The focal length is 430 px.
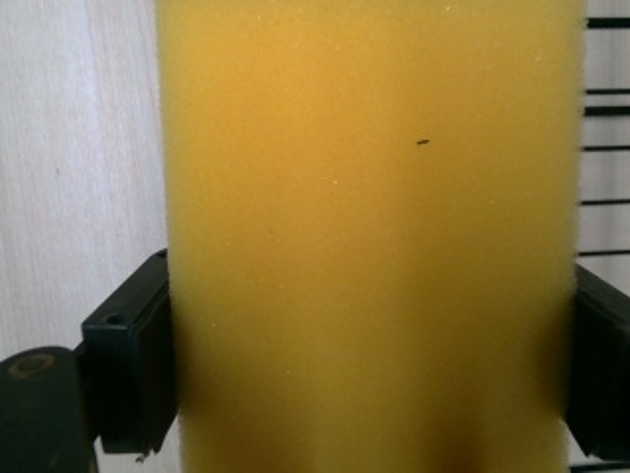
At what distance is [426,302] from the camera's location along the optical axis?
62mm

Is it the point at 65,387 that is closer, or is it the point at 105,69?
the point at 65,387

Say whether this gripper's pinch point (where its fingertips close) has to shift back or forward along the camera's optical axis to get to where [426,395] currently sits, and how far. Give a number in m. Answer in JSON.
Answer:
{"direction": "back", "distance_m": 0.049}

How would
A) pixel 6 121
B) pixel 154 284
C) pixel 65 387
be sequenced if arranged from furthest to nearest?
pixel 6 121 > pixel 154 284 > pixel 65 387

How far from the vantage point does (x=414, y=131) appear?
0.192 ft

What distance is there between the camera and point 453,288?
0.203ft

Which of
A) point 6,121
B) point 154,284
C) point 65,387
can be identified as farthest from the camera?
point 6,121

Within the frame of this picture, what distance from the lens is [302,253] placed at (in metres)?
0.061

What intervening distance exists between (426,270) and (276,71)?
0.035m

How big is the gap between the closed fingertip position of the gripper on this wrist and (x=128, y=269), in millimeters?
99

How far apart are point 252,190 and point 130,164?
0.122m

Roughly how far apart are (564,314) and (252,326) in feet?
0.164

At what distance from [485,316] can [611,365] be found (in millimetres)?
21

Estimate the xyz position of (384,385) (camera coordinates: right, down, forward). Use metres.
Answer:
(0.010, 0.022, 0.063)

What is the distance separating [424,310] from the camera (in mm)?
62

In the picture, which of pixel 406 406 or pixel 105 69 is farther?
pixel 105 69

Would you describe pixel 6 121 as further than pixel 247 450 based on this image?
Yes

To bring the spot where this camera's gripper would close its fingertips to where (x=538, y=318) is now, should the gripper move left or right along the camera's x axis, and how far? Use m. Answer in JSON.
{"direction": "right", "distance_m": 0.026}

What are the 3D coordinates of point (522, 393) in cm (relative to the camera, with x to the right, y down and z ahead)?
(3.2, 2.4, 6.7)

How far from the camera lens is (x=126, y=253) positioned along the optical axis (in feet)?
0.549

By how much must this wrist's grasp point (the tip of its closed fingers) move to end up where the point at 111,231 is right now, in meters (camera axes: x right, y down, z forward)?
(-0.087, -0.008, 0.053)

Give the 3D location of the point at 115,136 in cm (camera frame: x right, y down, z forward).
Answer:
(-7.6, -3.8, 16.2)

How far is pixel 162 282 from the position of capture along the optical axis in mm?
75

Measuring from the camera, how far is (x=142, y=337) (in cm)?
6.4

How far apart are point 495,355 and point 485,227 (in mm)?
20

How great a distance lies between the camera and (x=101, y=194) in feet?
0.537
